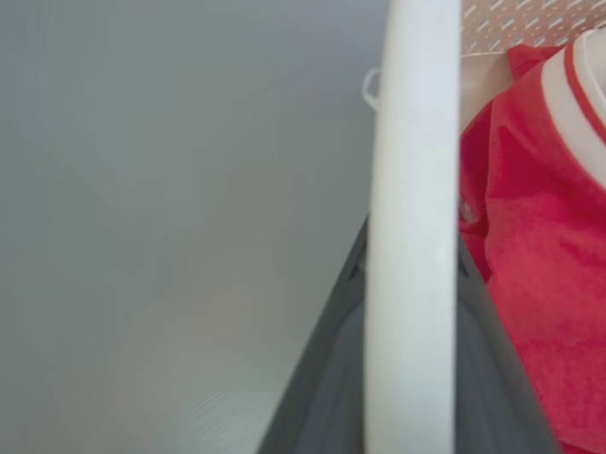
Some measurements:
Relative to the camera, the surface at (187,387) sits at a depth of 19.7 cm.
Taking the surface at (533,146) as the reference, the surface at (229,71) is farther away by 8.1 cm.
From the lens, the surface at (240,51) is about 20.1 cm away.
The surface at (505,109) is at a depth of 12.9 cm.
